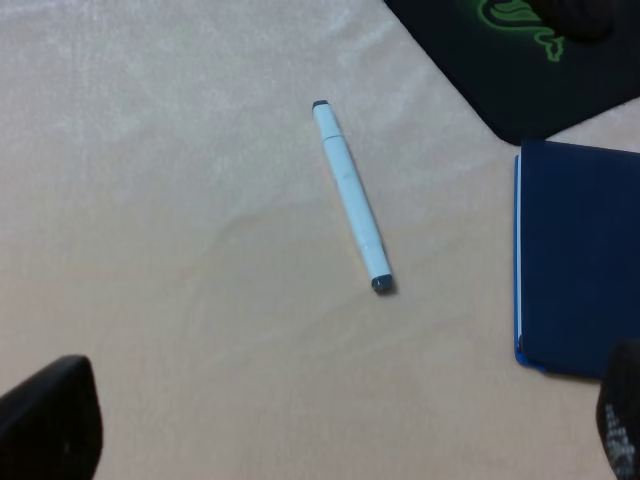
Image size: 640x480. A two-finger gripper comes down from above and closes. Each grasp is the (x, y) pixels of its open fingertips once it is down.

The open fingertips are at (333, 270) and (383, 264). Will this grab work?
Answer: No

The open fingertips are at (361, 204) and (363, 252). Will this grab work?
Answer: No

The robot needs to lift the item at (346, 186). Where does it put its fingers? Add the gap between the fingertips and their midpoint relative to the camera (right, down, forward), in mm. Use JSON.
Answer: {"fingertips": [[321, 194], [374, 183]], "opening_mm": 37, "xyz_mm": [20, -32, 416]}

